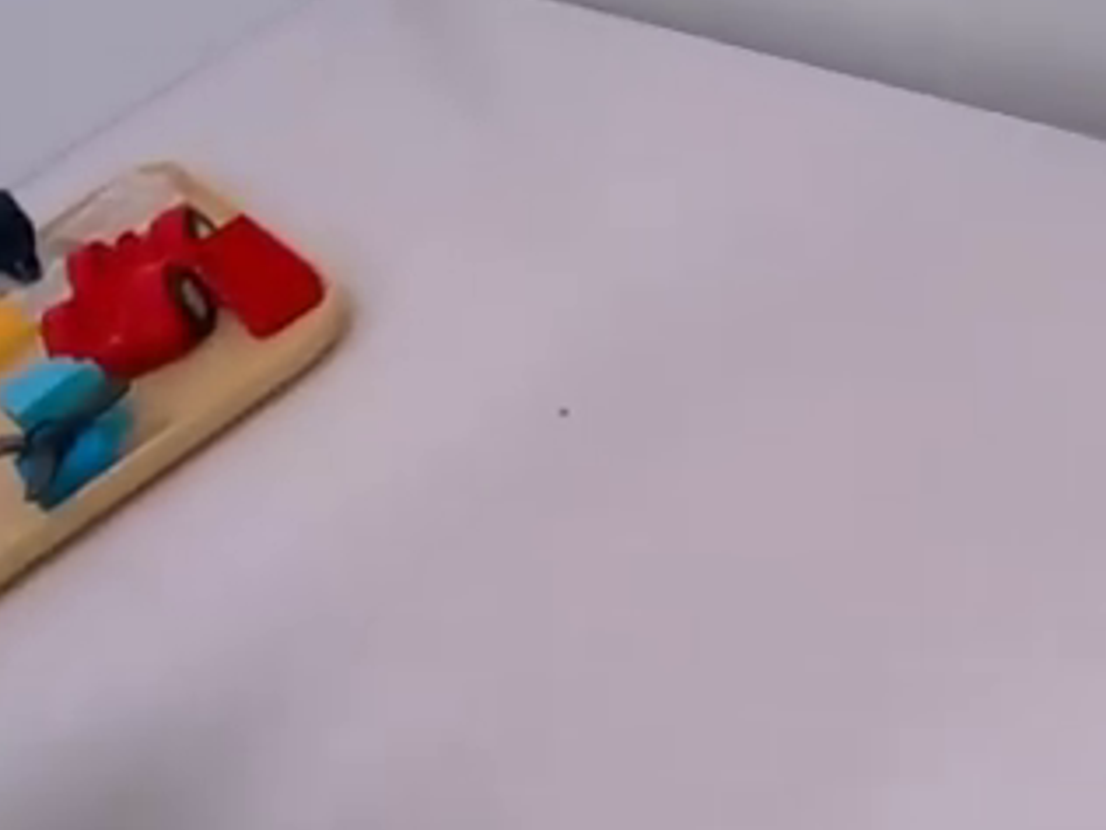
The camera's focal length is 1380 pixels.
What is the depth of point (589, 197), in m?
0.53
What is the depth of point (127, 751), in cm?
39.0
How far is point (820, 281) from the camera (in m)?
0.43
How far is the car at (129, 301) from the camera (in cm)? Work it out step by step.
Real span: about 6.5 cm
Edge pixels: (42, 337), (201, 273)
Apparent span = sqrt((201 - 42)^2 + (337 - 273)^2) = 171 px
Depth = focal length * real span / apparent span = 1380 * 6.5 / 171 = 52.5 cm
